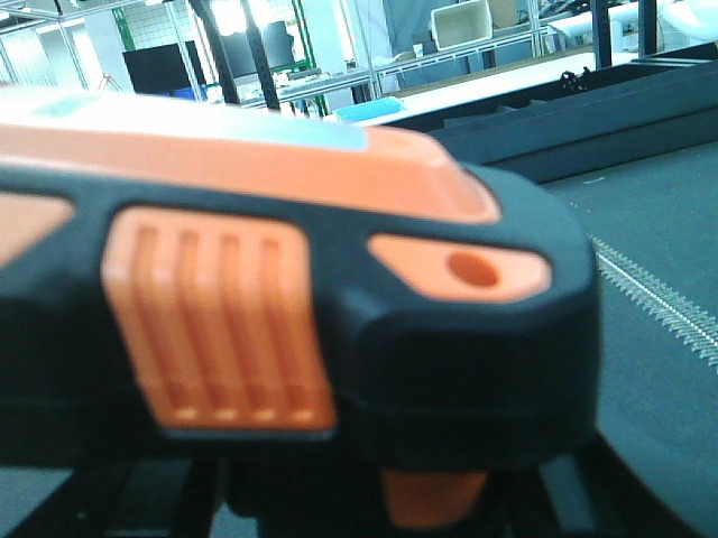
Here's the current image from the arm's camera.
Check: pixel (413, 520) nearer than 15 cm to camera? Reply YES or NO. YES
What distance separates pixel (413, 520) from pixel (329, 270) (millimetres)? about 54 mm
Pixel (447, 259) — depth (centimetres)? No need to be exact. about 6 cm
